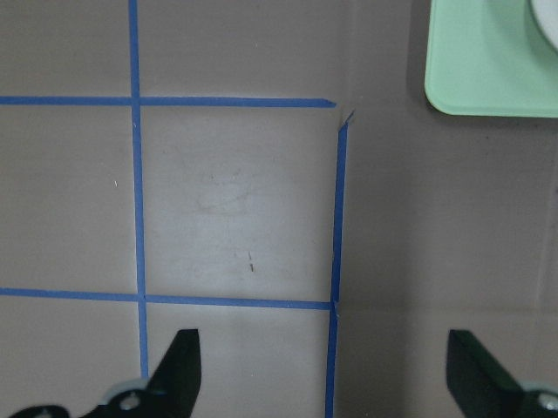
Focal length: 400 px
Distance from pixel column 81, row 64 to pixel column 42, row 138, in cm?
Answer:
roughly 10.2 cm
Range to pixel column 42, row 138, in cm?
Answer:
roughly 48.8 cm
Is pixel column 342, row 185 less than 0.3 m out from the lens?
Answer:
no
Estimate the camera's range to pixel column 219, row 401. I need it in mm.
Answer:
roughly 519 mm
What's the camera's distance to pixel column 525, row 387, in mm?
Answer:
roughly 494 mm
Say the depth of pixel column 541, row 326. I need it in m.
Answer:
roughly 0.483 m
